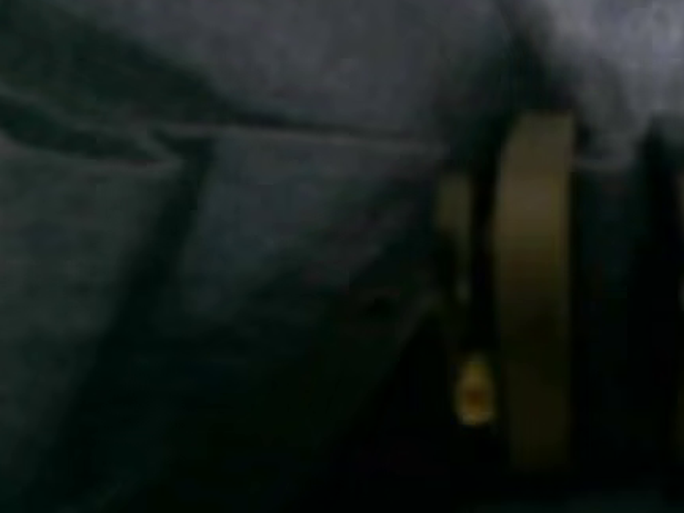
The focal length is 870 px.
[INFO] measured depth of the spot at pixel column 30, row 196: 11.6 centimetres
[INFO] the spot at pixel column 142, row 90 → the spot at pixel column 662, row 128 length: 7.2 centimetres
[INFO] distance camera to the spot at pixel column 220, row 348: 12.1 centimetres
[INFO] sensor-to-spot at pixel column 662, row 128 distance: 10.4 centimetres
